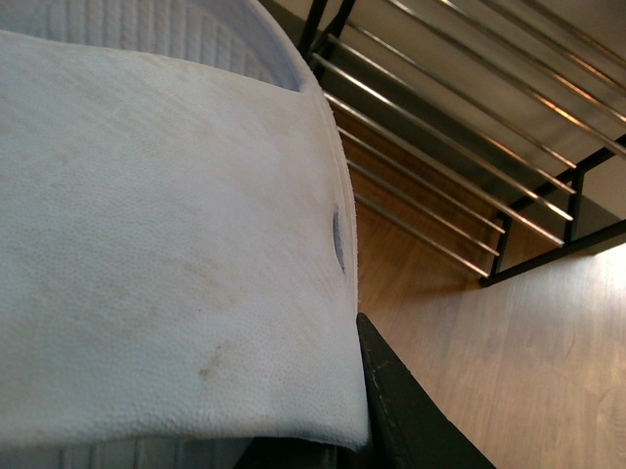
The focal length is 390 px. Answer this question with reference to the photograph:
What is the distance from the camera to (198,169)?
0.209 ft

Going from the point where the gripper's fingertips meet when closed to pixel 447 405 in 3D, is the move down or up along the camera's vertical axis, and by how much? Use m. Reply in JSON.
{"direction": "down", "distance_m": 0.224}

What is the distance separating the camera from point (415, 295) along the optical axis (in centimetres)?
62.4

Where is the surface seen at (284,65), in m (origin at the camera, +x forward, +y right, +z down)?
(0.105, -0.008, -0.047)

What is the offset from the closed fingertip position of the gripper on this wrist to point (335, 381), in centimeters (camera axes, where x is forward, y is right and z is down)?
(-3.2, -0.4, 0.3)

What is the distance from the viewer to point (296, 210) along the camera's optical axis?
0.073 m

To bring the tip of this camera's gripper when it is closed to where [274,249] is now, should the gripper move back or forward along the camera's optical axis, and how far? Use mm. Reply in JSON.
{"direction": "back", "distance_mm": 35}

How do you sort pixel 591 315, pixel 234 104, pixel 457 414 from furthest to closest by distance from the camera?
pixel 591 315, pixel 457 414, pixel 234 104

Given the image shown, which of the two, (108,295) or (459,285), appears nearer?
(108,295)

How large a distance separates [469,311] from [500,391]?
0.129 meters

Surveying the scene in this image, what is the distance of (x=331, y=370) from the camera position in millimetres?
69

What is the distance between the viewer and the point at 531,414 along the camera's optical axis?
0.605m

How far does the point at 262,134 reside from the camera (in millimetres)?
76

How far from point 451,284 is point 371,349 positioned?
615mm

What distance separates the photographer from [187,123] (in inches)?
2.64

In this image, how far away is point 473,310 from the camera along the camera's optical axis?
25.33 inches

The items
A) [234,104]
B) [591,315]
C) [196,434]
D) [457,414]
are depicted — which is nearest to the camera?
[196,434]

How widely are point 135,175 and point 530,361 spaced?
0.728 metres

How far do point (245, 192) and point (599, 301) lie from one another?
0.875 metres

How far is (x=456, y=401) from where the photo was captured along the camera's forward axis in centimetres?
57.8

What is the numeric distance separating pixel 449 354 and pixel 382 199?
0.271m

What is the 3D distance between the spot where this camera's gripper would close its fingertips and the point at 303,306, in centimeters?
3.7

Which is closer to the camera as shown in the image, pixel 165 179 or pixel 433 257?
pixel 165 179

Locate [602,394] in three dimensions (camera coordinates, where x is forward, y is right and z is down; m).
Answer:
(0.657, 0.492, 0.265)

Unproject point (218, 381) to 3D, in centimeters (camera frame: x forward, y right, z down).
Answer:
(5.4, -1.3, 2.0)

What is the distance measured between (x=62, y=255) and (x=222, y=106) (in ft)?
0.125
